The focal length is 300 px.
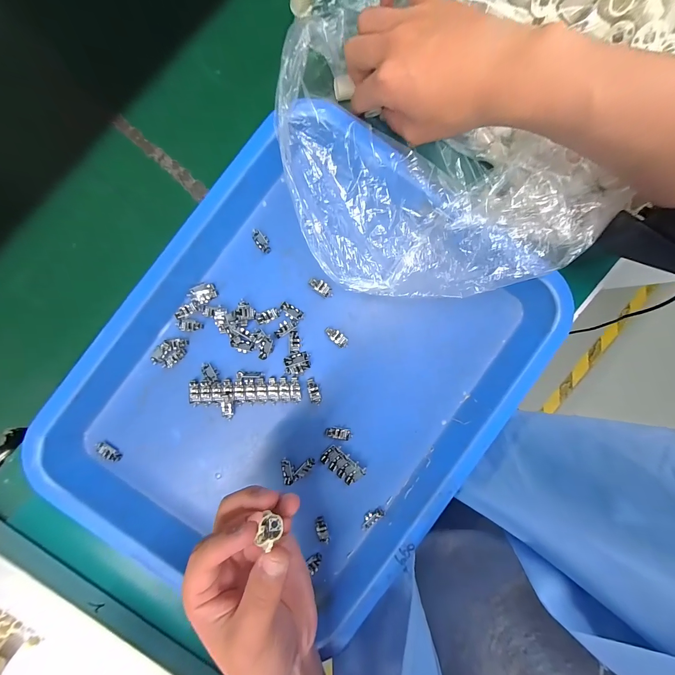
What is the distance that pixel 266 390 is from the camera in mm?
296

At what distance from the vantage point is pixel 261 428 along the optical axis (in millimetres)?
299

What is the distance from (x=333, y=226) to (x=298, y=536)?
12.10 inches

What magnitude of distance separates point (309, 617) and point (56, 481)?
0.807ft

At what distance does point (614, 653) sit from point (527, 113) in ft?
1.018

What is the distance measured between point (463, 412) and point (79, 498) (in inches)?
14.46

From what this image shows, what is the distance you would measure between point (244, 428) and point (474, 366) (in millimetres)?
244

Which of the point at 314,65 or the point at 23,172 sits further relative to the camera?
the point at 23,172

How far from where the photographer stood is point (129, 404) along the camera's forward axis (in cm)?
30.5

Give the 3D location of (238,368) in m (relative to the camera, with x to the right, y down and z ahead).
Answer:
(-0.097, 0.031, 0.298)

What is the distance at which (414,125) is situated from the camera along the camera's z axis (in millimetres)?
257

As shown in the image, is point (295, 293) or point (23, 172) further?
point (23, 172)

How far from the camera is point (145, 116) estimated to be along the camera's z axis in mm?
304

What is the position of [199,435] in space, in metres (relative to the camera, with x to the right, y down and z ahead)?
(-0.141, 0.100, 0.309)

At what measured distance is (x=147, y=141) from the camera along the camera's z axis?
31.3 centimetres

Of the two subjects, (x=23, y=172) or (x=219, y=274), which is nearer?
(x=219, y=274)

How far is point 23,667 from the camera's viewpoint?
1.006ft

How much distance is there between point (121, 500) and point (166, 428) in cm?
7.3

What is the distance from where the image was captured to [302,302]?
302mm

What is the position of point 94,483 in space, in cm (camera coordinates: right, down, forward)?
(-22.9, 13.8, 28.5)

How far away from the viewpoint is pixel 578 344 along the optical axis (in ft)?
3.558
